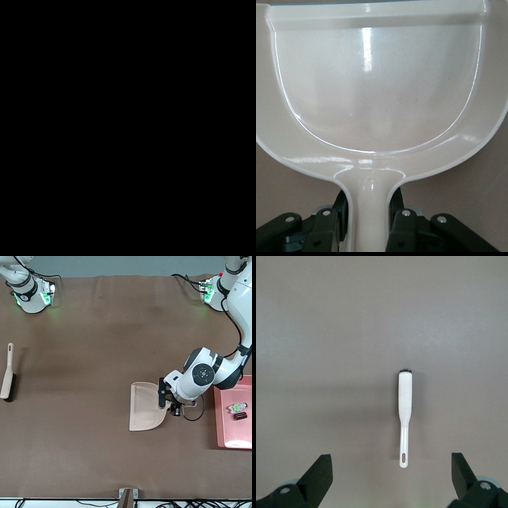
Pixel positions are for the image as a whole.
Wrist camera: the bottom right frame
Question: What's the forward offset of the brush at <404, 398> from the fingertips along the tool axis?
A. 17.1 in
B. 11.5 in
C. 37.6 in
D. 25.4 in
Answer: A

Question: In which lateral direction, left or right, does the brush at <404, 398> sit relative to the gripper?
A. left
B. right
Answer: B

